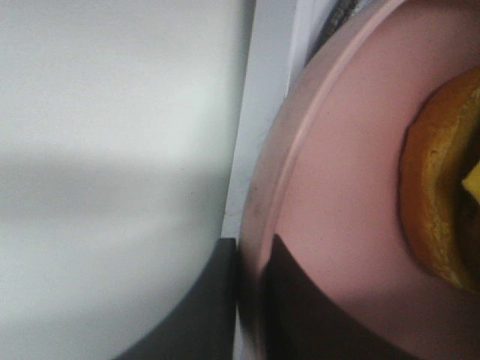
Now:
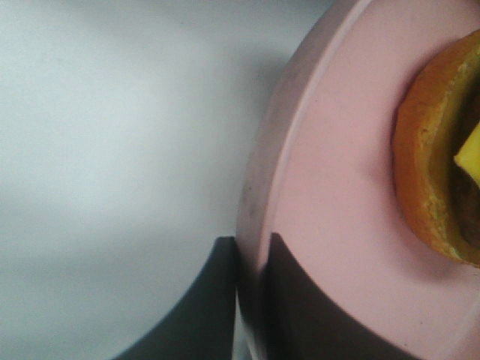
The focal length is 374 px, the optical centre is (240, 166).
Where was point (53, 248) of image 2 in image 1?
out of view
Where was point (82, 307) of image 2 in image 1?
out of view
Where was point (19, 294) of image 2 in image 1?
out of view
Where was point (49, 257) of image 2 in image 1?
out of view
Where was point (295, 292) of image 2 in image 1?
on the gripper
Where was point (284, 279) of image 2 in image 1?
on the gripper
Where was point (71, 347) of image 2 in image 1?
out of view
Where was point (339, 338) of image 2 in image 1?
on the gripper
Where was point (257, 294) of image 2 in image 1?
on the gripper
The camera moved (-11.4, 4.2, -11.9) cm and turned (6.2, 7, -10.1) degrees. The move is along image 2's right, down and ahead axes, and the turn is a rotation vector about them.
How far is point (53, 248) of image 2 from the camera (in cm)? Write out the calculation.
In image 1: out of view, so can't triangulate
Depth by eye ≈ 18.0 cm
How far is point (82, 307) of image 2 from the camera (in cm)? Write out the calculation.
In image 1: out of view, so can't triangulate
Depth by eye ≈ 19.5 cm
